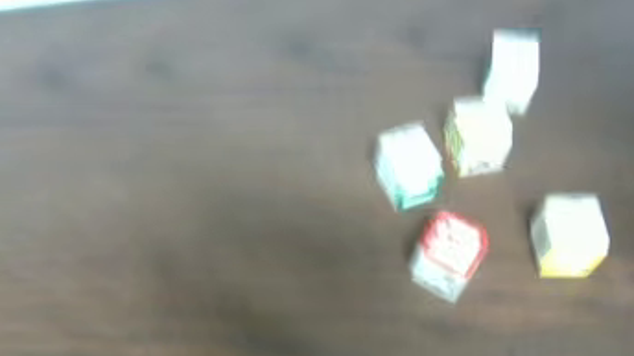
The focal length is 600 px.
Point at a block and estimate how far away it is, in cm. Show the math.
Location: (568, 227)
Opposite edges: (570, 194), (570, 277)
Size in pixels = 277 - 194 = 83 px
Real size: about 4.9 cm
Depth = focal length * real size / size in pixels = 600 * 4.9 / 83 = 35.4 cm
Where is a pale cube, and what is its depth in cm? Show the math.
Location: (478, 130)
Opposite edges: (478, 98), (478, 174)
Size in pixels = 174 - 98 = 76 px
Real size: about 4.9 cm
Depth = focal length * real size / size in pixels = 600 * 4.9 / 76 = 38.7 cm
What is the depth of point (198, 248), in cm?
38.0
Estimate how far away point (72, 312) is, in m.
0.362
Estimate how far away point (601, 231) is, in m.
0.344
